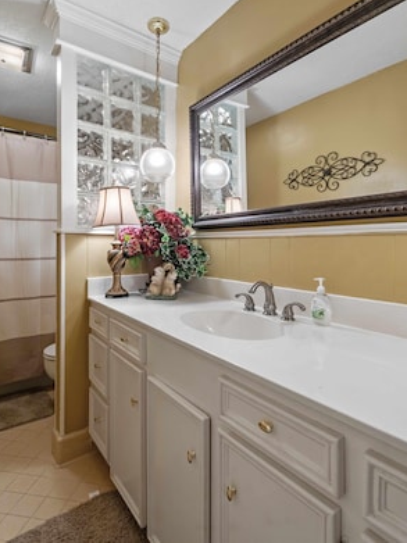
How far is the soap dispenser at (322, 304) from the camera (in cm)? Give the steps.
Endpoints: (321, 277), (321, 324)
True size ≈ 16.7 cm
Size in pixels = 324 - 277 = 47 px
Focal length ≈ 320 px
Distance = focal length × true size / size in pixels = 320 × 16.7 / 47 = 113.7 cm
